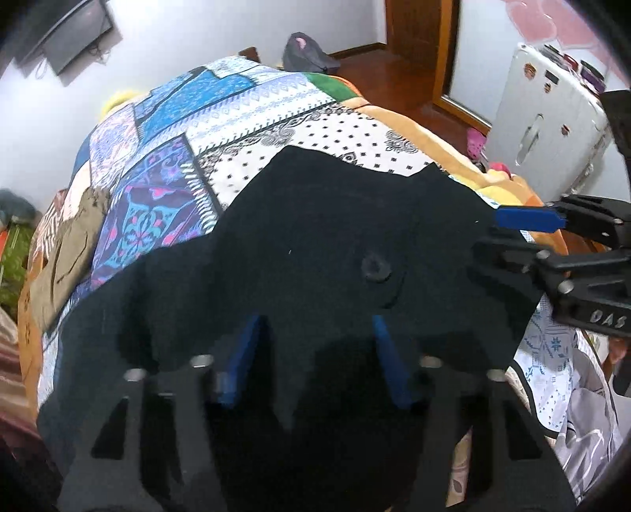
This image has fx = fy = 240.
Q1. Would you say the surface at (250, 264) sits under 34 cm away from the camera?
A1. Yes

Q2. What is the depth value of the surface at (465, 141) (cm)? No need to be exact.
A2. Roughly 90 cm from the viewpoint.

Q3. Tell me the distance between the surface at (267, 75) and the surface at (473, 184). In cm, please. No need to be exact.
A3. Around 38 cm.

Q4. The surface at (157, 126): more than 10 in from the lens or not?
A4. Yes

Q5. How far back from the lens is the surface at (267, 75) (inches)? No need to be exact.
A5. The camera is 13 in from the surface at (267, 75).

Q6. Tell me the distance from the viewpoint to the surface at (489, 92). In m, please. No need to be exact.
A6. The surface at (489, 92) sits about 0.71 m away.

